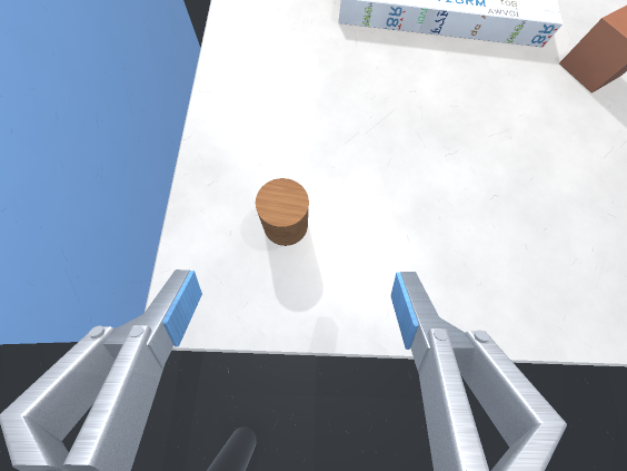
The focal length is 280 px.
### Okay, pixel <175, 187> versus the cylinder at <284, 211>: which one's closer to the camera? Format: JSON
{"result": "cylinder at <284, 211>"}

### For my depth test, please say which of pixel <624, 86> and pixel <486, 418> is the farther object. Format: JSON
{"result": "pixel <486, 418>"}

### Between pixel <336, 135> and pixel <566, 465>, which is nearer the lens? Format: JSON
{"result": "pixel <336, 135>"}

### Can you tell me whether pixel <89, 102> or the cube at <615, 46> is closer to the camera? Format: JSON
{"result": "cube at <615, 46>"}

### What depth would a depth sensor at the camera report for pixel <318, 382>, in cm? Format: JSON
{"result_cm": 100.4}

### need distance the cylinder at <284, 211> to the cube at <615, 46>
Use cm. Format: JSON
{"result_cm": 35.3}

